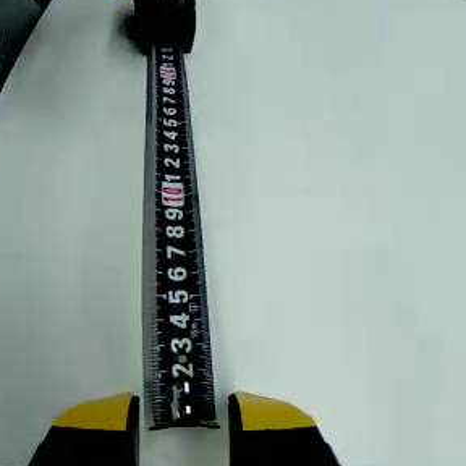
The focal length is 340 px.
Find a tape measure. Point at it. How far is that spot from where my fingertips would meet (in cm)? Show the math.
Where the fingertips would meet: at (196, 391), depth ~ 12.5 cm
Tape measure: at (178, 368), depth ~ 12.3 cm
Forward = object depth - fingertip depth = 12.3 - 12.5 = -0.2 cm
Right of the fingertips ~ -0.7 cm
Down from the fingertips ~ -1.1 cm
Total distance = sqrt(forward**2 + right**2 + down**2) = sqrt((-0.2)**2 + (-0.7)**2 + (-1.1)**2) = 1.3 cm
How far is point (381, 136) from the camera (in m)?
0.193
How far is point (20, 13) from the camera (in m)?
0.273
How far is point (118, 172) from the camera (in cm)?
18.2
